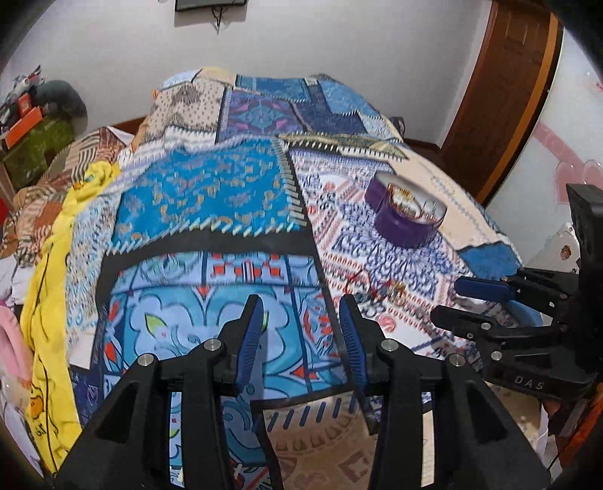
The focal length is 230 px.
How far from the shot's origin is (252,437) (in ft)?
0.33

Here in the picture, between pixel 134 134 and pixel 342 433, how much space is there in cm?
101.4

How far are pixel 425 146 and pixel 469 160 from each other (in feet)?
1.59

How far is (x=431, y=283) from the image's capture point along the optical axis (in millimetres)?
189

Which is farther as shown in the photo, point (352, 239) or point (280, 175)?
point (280, 175)

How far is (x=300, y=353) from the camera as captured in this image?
14.4 centimetres

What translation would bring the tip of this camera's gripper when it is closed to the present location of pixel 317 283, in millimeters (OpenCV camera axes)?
(13, -2, 57)

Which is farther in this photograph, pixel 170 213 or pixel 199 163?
pixel 199 163

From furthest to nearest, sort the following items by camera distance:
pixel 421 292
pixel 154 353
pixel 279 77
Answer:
pixel 279 77
pixel 421 292
pixel 154 353

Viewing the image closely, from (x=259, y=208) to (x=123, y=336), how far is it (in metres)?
0.17

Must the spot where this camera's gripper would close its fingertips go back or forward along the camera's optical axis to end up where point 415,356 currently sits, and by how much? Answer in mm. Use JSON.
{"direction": "back", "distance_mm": 60}

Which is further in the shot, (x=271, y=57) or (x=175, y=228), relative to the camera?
(x=271, y=57)

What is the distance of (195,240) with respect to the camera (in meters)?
0.18

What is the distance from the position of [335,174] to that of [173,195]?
0.639ft

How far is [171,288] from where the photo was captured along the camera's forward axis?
144 mm

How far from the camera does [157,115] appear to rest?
441 mm

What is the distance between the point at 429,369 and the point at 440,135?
2.44 metres

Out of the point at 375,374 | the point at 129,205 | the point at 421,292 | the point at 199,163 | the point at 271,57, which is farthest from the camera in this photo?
the point at 271,57

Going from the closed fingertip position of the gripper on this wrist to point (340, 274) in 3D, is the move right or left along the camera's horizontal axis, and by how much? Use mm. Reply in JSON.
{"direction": "right", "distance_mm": 33}

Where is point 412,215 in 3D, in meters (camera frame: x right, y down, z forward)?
(0.115, -0.028, 0.221)

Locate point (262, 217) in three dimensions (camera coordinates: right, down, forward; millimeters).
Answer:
(-38, -25, 225)

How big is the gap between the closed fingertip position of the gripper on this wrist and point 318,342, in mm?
44

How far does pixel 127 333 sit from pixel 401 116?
2083 mm

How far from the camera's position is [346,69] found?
1204mm

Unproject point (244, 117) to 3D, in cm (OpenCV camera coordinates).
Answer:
(-14.0, -30.8, 49.5)

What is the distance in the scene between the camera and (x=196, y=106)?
0.45 meters

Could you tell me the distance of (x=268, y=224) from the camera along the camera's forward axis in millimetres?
220
